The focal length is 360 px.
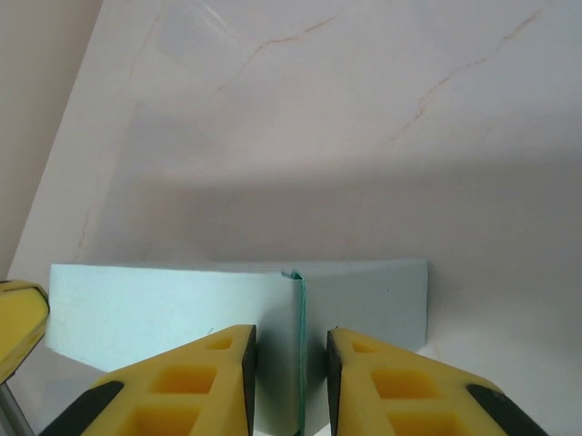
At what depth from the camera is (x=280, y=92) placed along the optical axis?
10.34 inches

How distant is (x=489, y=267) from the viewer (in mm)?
156

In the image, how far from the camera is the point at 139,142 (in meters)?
0.374

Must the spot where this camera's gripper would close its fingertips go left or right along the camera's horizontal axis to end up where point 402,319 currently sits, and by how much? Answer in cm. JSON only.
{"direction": "right", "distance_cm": 4.4}

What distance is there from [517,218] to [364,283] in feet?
0.286

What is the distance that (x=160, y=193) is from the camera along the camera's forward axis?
1.072 feet

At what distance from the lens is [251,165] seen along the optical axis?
0.262 meters

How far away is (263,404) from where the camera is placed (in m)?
0.089

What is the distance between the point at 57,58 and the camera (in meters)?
0.568

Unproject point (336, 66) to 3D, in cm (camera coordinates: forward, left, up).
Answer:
(23.6, -3.1, 10.1)

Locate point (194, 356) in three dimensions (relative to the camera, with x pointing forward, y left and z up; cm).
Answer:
(7.4, 2.0, -2.9)

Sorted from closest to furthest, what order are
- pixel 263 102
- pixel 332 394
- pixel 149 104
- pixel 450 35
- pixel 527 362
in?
pixel 332 394 < pixel 527 362 < pixel 450 35 < pixel 263 102 < pixel 149 104

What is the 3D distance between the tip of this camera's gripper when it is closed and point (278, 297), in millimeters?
15

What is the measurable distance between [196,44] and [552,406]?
0.379 metres

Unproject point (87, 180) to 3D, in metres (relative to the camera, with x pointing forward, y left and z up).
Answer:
(0.431, 0.245, 0.046)

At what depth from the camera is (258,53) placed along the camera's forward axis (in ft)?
0.950

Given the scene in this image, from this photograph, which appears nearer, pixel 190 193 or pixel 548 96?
pixel 548 96

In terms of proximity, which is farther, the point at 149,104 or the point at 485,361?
the point at 149,104

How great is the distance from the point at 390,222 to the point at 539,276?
69 mm

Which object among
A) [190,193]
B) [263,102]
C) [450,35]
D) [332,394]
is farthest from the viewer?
[190,193]

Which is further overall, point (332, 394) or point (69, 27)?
point (69, 27)

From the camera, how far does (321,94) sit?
23.8 centimetres

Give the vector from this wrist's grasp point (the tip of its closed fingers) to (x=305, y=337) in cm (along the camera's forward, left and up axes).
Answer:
(-0.6, -0.3, 0.4)

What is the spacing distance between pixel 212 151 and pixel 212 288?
0.207m

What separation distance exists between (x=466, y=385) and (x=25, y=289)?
0.622 ft

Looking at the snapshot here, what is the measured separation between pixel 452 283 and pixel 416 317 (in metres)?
0.024

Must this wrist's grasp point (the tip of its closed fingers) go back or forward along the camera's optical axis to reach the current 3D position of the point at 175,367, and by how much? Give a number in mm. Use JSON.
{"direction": "back", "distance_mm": 23}
